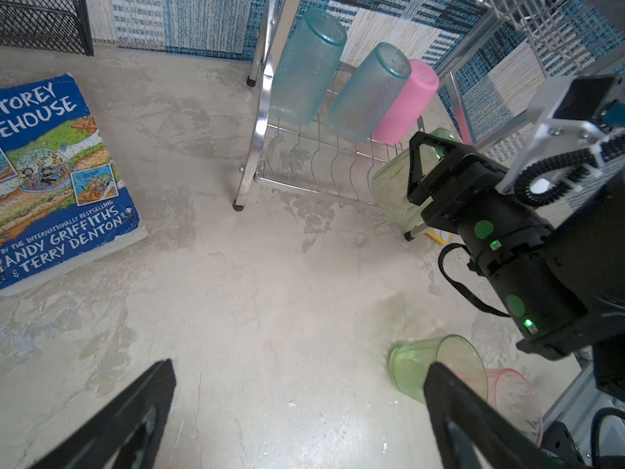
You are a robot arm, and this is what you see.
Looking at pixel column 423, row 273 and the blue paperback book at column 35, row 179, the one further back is pixel column 423, row 273.
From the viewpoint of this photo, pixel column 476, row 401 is 7.5 cm away.
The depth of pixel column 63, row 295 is 25.2 cm.
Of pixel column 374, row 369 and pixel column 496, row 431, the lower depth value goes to pixel column 496, row 431.
